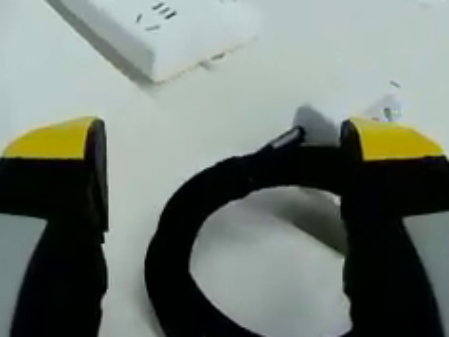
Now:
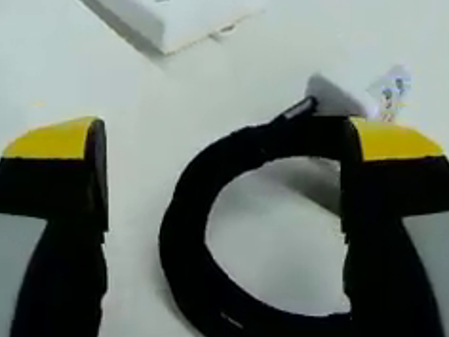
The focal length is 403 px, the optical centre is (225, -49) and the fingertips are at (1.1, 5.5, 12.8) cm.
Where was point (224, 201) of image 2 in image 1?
[209, 231]
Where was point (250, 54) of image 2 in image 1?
[241, 82]
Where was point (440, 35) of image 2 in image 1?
[435, 59]
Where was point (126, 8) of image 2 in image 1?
[118, 37]
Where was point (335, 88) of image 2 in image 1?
[323, 119]
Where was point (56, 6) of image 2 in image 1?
[50, 34]
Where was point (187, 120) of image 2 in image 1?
[177, 149]
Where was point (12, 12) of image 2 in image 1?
[6, 38]
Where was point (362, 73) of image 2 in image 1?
[350, 105]
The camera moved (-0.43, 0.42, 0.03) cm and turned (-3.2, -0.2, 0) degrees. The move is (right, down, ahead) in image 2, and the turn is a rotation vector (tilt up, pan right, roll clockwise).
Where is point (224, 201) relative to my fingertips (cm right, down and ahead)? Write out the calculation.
Same point in image 1: (209, 231)
Lens distortion: too large to triangulate
Estimated depth ≈ 13.8 cm
Right of the camera ≈ -0.1 cm
Down from the camera ≈ 10.0 cm
From the fingertips = (right, down, depth) - fingertips = (-0.1, 10.0, 13.8) - (1.1, 5.5, 12.8) = (-1.2, 4.5, 1.0) cm
Is that point where the fingertips would close? no
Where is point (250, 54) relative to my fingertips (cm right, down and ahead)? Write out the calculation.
Same point in image 1: (241, 82)
Lens distortion: small
Corrected for the turn = (241, 82) rotated by (3.2, 0.2, 0) degrees = (242, 58)
Shift in x = 242 - 250 = -8 px, too small to triangulate
Estimated depth ≈ 23.1 cm
Right of the camera ≈ 1.4 cm
Down from the camera ≈ 6.1 cm
From the fingertips = (right, down, depth) - fingertips = (1.4, 6.1, 23.1) - (1.1, 5.5, 12.8) = (0.3, 0.6, 10.3) cm
Is that point where the fingertips would close? no
